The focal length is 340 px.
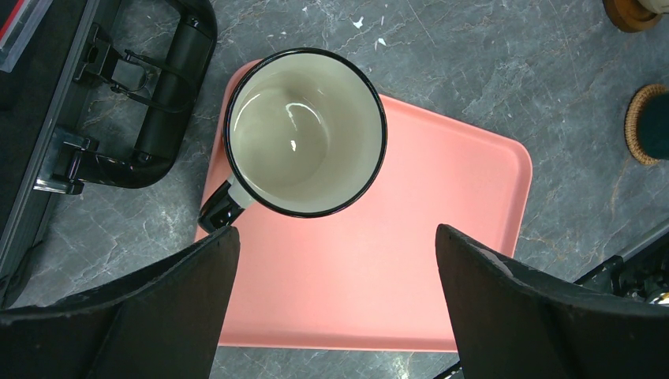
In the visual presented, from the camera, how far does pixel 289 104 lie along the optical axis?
267 mm

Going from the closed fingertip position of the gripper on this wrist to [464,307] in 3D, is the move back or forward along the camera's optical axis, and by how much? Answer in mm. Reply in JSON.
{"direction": "back", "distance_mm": 34}

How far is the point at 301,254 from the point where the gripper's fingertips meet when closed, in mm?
144

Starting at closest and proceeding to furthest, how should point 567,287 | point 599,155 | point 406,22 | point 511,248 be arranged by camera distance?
point 567,287, point 406,22, point 511,248, point 599,155

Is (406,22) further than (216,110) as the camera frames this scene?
Yes

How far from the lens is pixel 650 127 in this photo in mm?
406

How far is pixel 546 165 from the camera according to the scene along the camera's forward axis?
376 millimetres

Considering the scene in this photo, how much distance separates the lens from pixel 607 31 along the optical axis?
387mm

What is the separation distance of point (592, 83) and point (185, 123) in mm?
432

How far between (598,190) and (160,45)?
0.48 meters

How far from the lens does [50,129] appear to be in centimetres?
17.8

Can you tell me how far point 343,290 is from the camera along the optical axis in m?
0.30

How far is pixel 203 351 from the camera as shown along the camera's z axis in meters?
0.11

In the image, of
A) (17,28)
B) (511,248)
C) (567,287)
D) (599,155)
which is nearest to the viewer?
(567,287)

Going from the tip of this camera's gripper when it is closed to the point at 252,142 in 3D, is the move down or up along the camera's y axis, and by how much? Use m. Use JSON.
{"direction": "up", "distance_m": 0.055}

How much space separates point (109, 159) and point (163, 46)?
0.295 feet

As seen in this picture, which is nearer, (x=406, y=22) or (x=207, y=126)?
(x=207, y=126)

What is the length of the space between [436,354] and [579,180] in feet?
0.85

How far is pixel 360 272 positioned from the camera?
30.7 centimetres

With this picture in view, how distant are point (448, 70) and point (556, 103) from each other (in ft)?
0.48

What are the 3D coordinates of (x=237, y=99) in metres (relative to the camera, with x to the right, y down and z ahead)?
(-0.050, -0.045, 0.168)

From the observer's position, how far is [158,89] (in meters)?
0.22

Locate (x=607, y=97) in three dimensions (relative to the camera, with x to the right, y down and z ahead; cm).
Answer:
(31.7, -11.0, 40.0)

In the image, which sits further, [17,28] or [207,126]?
[207,126]

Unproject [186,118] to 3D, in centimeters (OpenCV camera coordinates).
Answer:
(-10.6, -4.9, 23.4)

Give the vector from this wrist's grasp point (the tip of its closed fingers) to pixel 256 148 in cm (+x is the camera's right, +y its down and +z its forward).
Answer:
(-6.3, -5.1, 11.3)

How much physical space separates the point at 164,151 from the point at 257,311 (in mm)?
143
